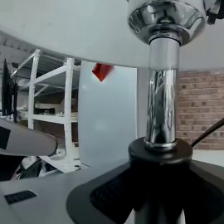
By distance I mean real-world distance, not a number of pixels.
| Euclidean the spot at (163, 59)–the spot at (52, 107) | 2.050 metres |
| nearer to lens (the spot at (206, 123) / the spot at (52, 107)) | the spot at (206, 123) |
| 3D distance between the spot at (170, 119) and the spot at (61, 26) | 0.138 metres |
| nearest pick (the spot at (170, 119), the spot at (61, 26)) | the spot at (170, 119) |
